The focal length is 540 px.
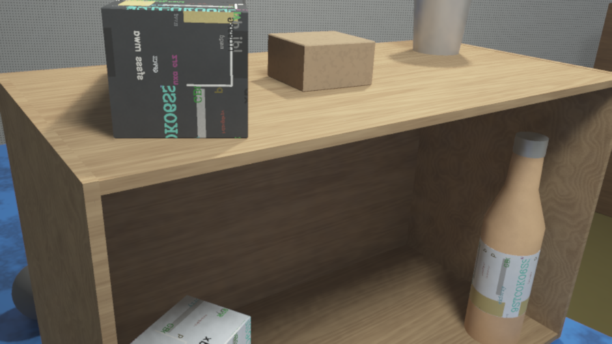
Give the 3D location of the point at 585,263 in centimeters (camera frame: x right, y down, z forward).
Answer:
(116.1, 37.9, 224.7)

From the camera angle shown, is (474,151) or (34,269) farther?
(474,151)

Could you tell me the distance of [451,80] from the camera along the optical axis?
0.451 meters

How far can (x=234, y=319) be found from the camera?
41.7 cm

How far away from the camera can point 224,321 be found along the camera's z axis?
0.415m

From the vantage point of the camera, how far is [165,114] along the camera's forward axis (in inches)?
11.09

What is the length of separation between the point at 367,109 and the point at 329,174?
0.292m

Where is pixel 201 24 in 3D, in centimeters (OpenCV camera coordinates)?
(-5.1, -7.3, 26.7)

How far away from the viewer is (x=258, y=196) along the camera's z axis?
593 millimetres

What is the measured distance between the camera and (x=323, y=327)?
60.4 centimetres

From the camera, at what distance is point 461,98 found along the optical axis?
15.58 inches

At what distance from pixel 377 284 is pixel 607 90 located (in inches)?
13.46

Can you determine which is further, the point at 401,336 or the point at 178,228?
the point at 401,336

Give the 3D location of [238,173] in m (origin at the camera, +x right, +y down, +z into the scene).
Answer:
(-0.071, 0.002, 0.567)

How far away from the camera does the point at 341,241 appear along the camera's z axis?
698 millimetres

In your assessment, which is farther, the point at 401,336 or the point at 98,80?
the point at 401,336

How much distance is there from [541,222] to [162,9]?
16.99 inches

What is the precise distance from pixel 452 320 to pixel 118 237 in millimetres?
381

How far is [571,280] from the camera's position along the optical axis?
0.583 m

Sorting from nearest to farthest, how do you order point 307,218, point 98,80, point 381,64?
point 98,80 → point 381,64 → point 307,218

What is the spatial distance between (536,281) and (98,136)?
521 millimetres

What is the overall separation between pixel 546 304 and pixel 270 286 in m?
0.319

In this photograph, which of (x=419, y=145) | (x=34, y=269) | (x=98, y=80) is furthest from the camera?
(x=419, y=145)
